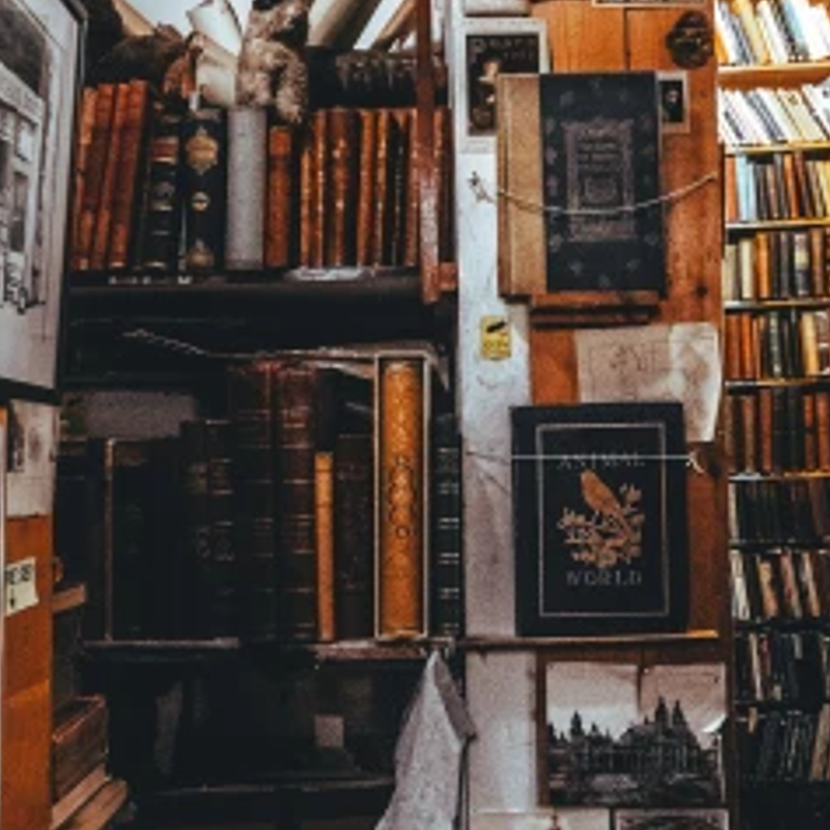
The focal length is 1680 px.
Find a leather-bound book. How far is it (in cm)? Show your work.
Pixel: (400, 499)
Opposite edges: (400, 355), (400, 639)
Span in pixels = 639 − 355 = 284 px
Actual span ≈ 29.6 cm
Depth = focal length × actual span ÷ span in pixels = 1680 × 29.6 ÷ 284 = 175.1 cm
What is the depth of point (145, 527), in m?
1.825
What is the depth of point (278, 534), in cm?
173.1
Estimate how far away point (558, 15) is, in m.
1.835
